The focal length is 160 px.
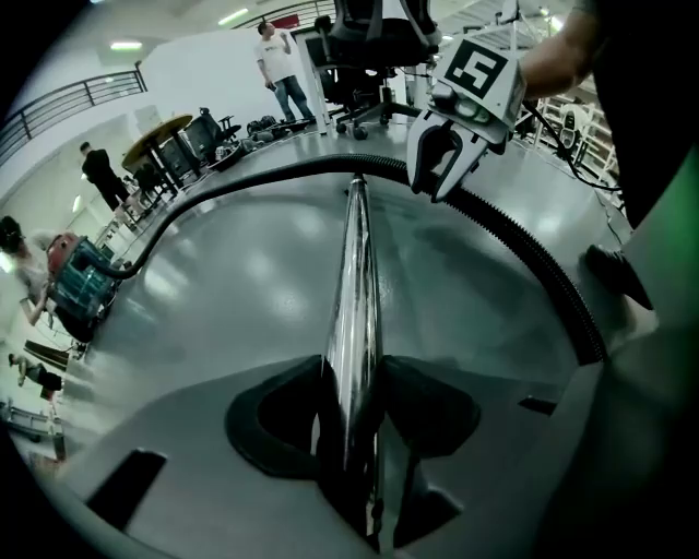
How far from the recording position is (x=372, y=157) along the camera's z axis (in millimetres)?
253

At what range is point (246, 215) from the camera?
402 millimetres

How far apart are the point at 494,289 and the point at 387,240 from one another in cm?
16.8

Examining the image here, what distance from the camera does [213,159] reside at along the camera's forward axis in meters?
1.036

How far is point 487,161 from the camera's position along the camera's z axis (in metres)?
0.439

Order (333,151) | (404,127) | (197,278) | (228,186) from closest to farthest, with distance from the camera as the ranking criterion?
(197,278) < (228,186) < (333,151) < (404,127)

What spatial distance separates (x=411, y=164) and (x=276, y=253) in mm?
259

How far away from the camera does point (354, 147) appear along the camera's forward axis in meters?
0.613

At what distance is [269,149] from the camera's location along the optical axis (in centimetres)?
109.7

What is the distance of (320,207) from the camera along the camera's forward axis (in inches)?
13.55

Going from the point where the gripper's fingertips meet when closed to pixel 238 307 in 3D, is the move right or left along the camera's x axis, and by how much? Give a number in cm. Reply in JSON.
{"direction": "left", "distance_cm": 18.0}

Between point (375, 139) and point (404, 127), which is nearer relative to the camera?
point (375, 139)

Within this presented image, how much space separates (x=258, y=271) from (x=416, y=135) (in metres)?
0.318

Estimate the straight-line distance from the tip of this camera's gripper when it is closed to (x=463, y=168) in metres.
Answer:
0.225

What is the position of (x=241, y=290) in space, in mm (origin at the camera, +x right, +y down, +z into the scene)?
(-177, 25, 244)

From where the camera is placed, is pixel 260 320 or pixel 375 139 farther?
pixel 375 139

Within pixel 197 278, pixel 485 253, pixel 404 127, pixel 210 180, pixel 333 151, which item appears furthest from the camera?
pixel 210 180

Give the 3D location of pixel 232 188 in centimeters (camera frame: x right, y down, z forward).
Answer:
(-38.8, -29.0, 44.2)

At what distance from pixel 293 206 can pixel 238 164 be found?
1.219 m

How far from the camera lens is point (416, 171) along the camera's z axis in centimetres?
19.5

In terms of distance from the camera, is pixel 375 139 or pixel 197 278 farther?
pixel 375 139

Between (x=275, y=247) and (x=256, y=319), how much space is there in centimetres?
14.2

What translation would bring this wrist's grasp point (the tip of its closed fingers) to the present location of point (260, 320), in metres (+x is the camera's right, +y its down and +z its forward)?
(-0.131, 0.008, 0.098)

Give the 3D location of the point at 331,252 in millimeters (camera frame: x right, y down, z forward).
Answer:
(-28, -37, 258)

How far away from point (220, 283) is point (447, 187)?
396 mm

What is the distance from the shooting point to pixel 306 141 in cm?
93.8
